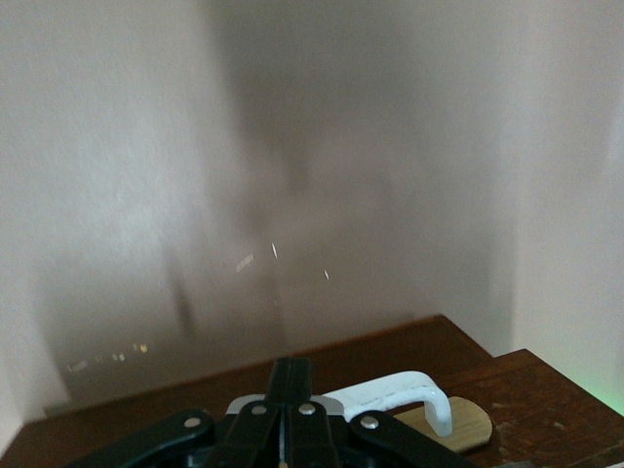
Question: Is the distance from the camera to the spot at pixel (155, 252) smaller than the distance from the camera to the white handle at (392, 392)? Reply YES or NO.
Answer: NO.

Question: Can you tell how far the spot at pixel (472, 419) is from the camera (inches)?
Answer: About 7.5 in.

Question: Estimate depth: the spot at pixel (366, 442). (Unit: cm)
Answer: About 10.2 cm.

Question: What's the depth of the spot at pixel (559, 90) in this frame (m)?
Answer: About 0.307 m.

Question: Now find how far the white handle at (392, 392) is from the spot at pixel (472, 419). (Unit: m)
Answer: About 0.057 m.

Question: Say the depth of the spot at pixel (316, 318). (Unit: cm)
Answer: About 31.3 cm.

